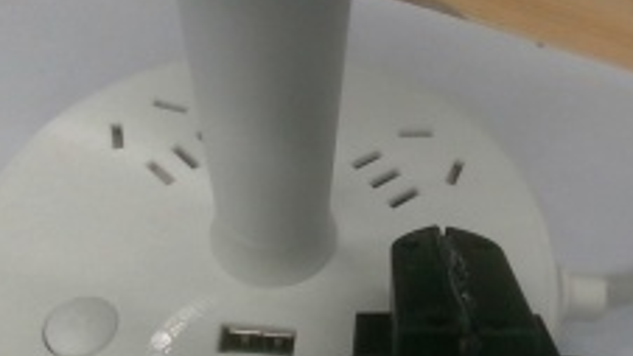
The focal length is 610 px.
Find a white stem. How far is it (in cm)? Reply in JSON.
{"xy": [267, 85], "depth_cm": 8.0}
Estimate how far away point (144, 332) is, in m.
0.107
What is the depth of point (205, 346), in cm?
10.6
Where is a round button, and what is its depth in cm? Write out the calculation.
Pixel: (79, 329)
Endpoints: (43, 327), (116, 327)
Apparent size = 116 − 43 = 73 px
Actual size ≈ 1.2 cm
Depth = focal length × actual size ÷ apparent size = 610 × 1.2 ÷ 73 = 10.0 cm
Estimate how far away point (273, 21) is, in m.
0.073
